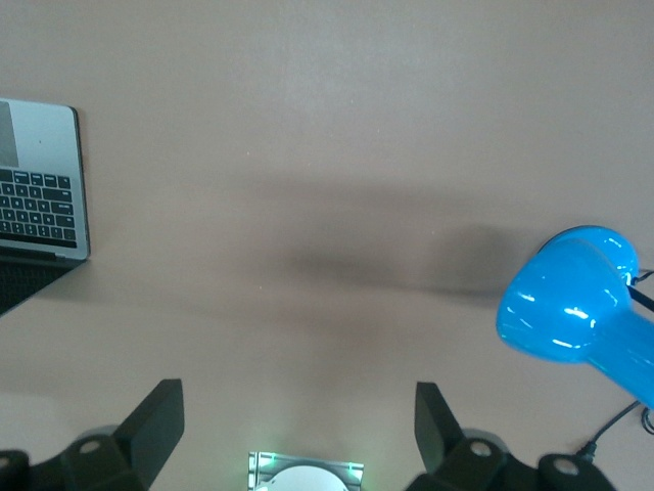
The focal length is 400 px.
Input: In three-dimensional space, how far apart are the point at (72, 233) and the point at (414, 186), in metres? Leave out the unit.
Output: 0.485
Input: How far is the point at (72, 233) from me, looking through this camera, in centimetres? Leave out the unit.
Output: 55.9
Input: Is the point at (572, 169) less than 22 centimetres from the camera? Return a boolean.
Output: False
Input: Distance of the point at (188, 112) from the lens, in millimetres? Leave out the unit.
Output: 507
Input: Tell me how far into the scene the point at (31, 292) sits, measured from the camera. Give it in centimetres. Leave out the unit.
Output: 47.9
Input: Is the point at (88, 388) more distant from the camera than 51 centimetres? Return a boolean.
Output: True
